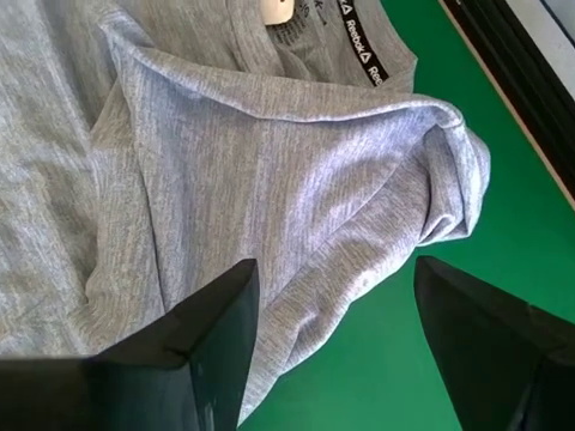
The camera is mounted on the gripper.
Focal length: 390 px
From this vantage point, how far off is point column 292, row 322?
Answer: 0.185 m
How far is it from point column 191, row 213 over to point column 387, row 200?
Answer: 0.102 m
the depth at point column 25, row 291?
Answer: 0.187 m
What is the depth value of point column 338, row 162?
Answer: 0.200 m
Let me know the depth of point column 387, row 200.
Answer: 0.204 m
